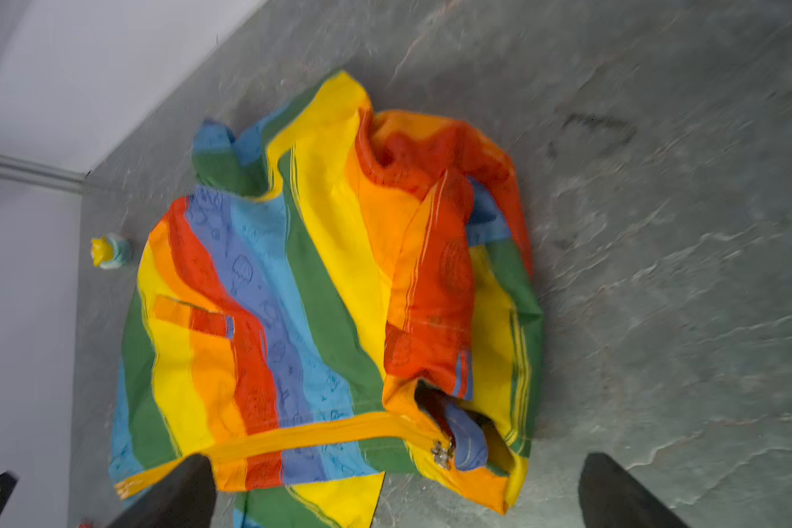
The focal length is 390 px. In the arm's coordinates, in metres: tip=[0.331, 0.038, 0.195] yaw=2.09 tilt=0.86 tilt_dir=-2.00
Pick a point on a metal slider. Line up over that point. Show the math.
Metal slider: at (441, 453)
Where the gripper would land: (530, 403)
Offset right in the picture ≈ -0.035 m
Offset up in the picture ≈ -0.020 m
Picture right, in the arm's axes = (cos(yaw), sin(yaw)) = (cos(2.09), sin(2.09)) = (-0.496, 0.868)
Picture up, in the arm's axes = (-sin(yaw), cos(yaw)) = (-0.868, -0.496)
Move = offset right × picture right + offset up × picture up = -0.035 × (-0.496, 0.868) + (-0.020) × (-0.868, -0.496) = (0.035, -0.020) m
Target = tip + move = (0.331, 0.038) + (0.035, -0.020) = (0.366, 0.018) m
Length of the move = √(0.035² + (-0.020)²) = 0.040 m
Already lined up (within 0.02 m)? 0.040 ≥ 0.02, so no
